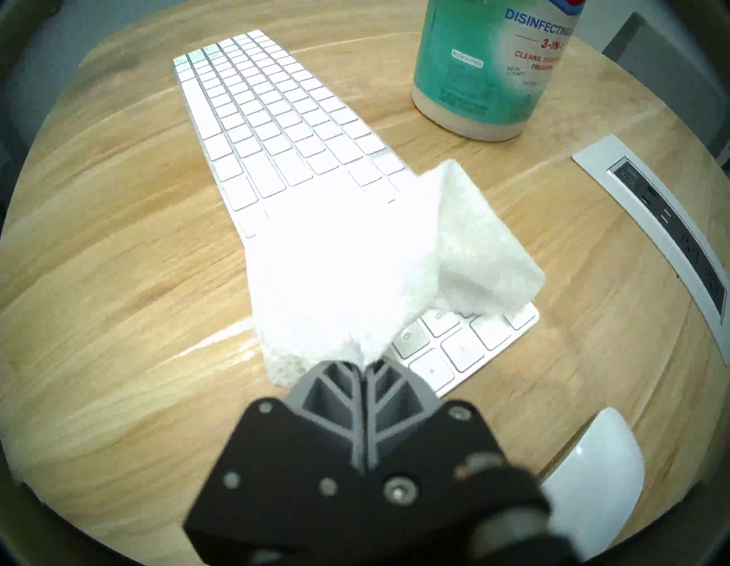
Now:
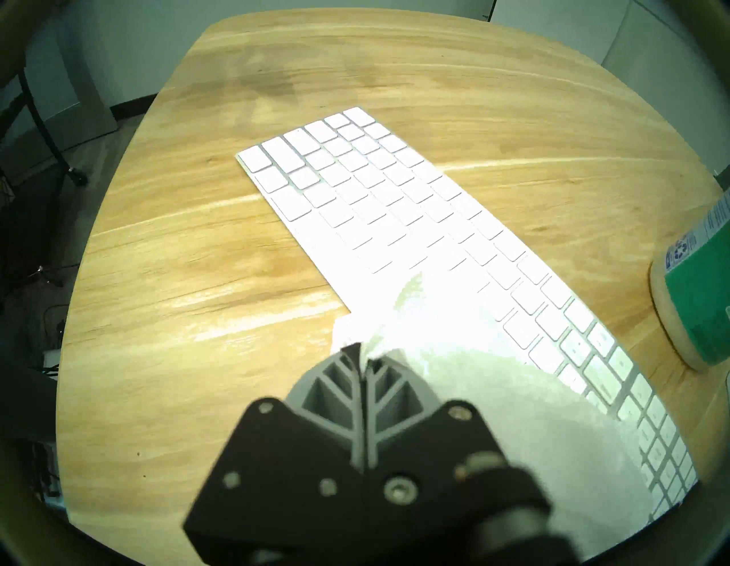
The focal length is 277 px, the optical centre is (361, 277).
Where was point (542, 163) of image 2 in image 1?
[321, 47]
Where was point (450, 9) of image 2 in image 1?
out of view
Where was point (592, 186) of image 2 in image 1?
[369, 50]
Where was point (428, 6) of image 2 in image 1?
out of view
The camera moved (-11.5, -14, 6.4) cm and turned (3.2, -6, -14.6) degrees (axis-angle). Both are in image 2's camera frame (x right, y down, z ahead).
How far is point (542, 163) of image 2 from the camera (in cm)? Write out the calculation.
Same point in image 1: (321, 47)
Lens distortion: too large to triangulate
Depth: about 23.2 cm
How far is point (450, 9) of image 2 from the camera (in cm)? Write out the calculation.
Same point in image 1: out of view, so can't triangulate
Depth: about 135.6 cm
